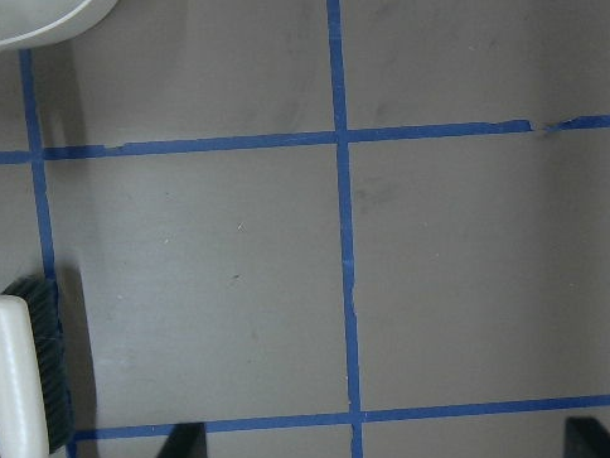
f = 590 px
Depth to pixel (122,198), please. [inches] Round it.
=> 19 inches
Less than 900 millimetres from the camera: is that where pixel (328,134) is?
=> yes
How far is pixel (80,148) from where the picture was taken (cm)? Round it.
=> 48 centimetres
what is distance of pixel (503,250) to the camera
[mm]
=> 479 millimetres
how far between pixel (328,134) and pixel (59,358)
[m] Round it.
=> 0.29 metres
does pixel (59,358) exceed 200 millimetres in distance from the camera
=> yes
